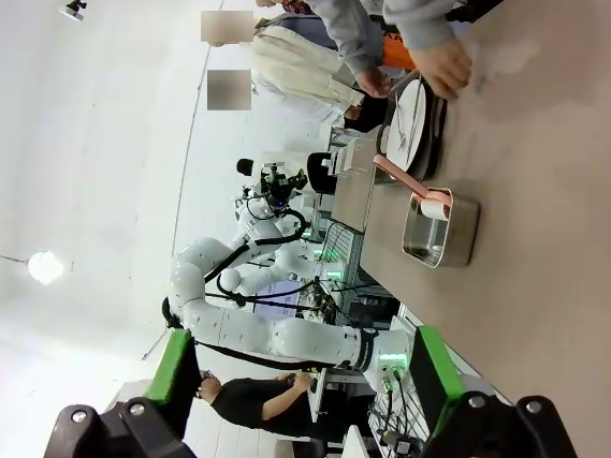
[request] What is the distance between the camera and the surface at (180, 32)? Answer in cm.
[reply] Roughly 419.6 centimeters.
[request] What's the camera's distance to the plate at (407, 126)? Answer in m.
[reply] I'd say 0.935 meters.
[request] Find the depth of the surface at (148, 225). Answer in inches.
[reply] The camera is 175.9 inches from the surface at (148, 225).
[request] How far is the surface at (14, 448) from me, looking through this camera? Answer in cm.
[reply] Maybe 214.6 centimeters.
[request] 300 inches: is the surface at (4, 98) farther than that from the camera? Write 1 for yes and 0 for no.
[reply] 0
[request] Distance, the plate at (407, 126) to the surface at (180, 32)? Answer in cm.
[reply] Straight line: 429.4 centimeters.
